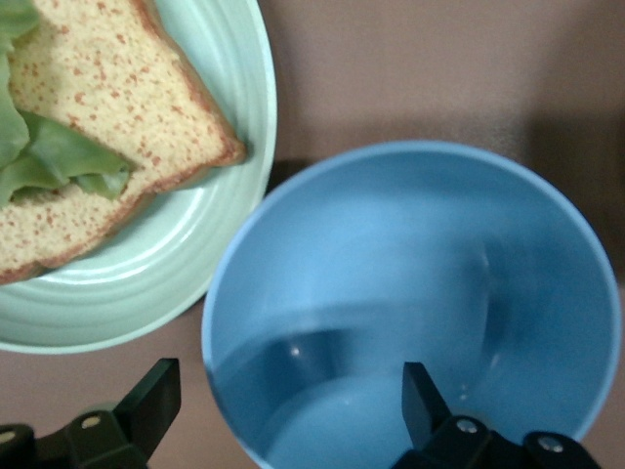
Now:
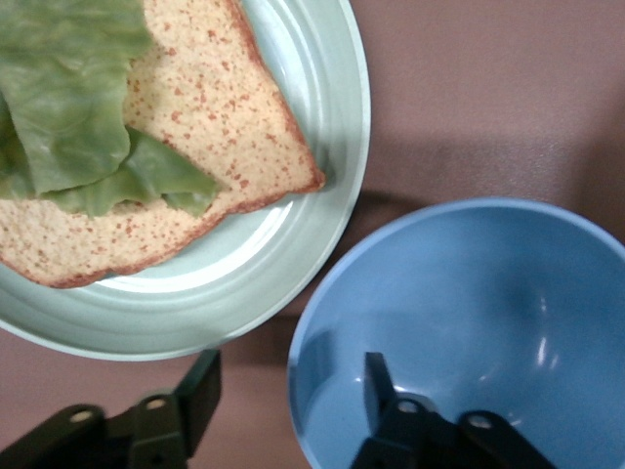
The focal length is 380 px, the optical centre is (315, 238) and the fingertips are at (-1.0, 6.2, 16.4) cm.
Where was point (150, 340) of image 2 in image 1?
[91, 330]
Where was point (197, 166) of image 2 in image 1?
[107, 147]
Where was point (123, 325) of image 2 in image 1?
[66, 319]
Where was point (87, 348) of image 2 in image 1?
[33, 344]
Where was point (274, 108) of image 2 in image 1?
[176, 78]
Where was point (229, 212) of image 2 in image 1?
[145, 192]
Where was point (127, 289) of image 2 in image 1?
[67, 282]
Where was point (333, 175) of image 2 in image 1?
[253, 146]
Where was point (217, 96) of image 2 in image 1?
[116, 71]
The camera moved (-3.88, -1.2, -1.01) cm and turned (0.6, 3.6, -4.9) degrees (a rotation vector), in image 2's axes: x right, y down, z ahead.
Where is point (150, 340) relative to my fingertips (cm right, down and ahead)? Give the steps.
In image 1: (91, 330)
Lens distortion: small
Without the rotation = (91, 330) rotated by (-0.6, -3.6, 4.9) degrees = (49, 317)
Disparity in x = 49 - 150 = -101 px
Pixels from centre = 49 - 315 = -266 px
Depth = (focal length * move right - pixels from centre * move ahead) / disparity = (380 * (-3.88) - (-266) * (-1.01)) / (-101) = (-1474.4 - 268.66) / (-101) = -1743.06 / (-101) = 17.3 cm
Right of the camera = (x - centre x) * depth / focal length = (150 - 315) * 17.3 / 380 = -7.5 cm
Down from the camera = (y - centre y) * depth / focal length = (340 - 238) * 17.3 / 380 = 4.6 cm
From the fingertips = (right, down, depth) - fingertips = (-7.5, 4.6, 17.3) - (-1.0, 6.2, 16.4) = (-6.5, -1.6, 0.9) cm
Would the fingertips close on that exact spot? no
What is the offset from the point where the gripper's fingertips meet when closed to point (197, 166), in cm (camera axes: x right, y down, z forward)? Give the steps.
In image 1: (107, 147)
Lens distortion: small
Without the rotation = (107, 147) rotated by (-0.6, -3.6, 4.9) degrees = (84, 129)
Disparity in x = 84 - 197 = -113 px
Pixels from centre = 84 - 315 = -231 px
Depth = (focal length * move right - pixels from centre * move ahead) / disparity = (380 * (-3.88) - (-231) * (-1.01)) / (-113) = (-1474.4 - 233.31) / (-113) = -1707.71 / (-113) = 15.1 cm
Right of the camera = (x - centre x) * depth / focal length = (197 - 315) * 15.1 / 380 = -4.7 cm
Down from the camera = (y - centre y) * depth / focal length = (166 - 238) * 15.1 / 380 = -2.9 cm
From the fingertips = (right, down, depth) - fingertips = (-4.7, -2.9, 15.1) - (-1.0, 6.2, 16.4) = (-3.7, -9.1, -1.3) cm
Would the fingertips close on that exact spot? no
